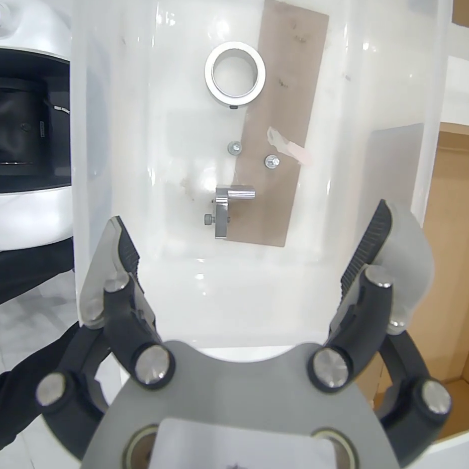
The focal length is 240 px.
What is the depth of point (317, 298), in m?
0.257
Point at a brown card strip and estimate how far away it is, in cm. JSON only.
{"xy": [292, 32], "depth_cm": 20.8}
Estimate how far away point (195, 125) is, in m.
0.209
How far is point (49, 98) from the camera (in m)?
0.629
